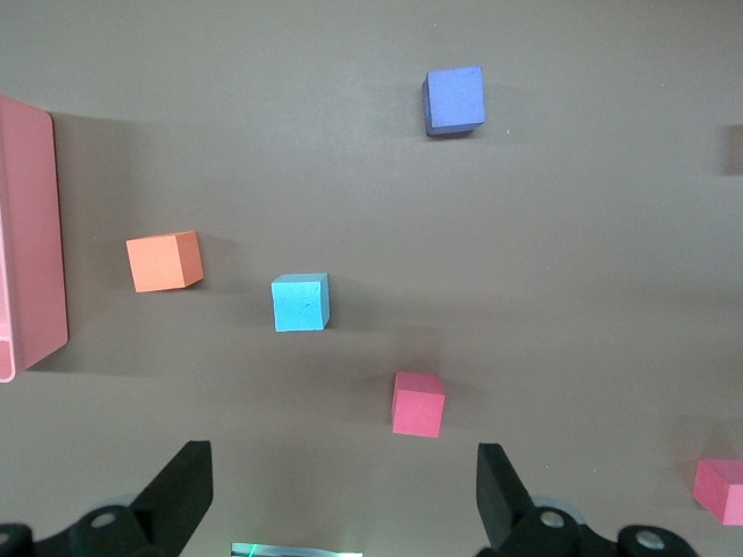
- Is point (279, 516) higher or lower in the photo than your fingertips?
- Lower
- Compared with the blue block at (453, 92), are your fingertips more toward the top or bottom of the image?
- Bottom
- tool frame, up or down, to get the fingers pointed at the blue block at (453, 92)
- Up
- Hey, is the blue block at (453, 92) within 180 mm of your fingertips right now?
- Nope
